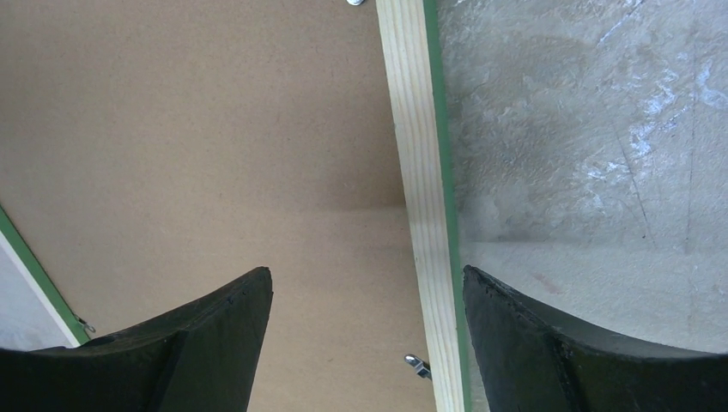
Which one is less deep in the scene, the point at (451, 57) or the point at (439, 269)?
the point at (451, 57)

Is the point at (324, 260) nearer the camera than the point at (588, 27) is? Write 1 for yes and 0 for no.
0

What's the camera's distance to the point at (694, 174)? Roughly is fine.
126 mm

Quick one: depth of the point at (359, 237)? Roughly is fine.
181 mm

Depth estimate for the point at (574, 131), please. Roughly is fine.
133 mm

